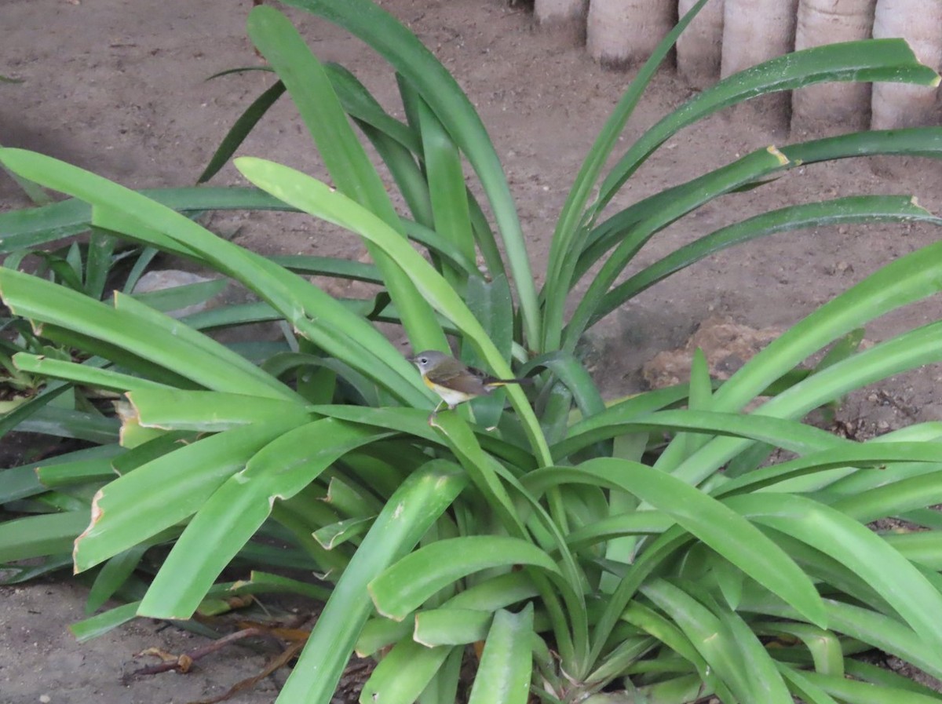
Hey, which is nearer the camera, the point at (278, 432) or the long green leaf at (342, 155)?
The point at (278, 432)
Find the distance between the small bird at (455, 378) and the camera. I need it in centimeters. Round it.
140 cm
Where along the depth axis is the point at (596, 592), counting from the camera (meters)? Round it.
1.49 m
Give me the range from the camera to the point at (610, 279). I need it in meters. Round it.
1.68 m
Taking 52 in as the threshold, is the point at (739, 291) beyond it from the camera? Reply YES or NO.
YES
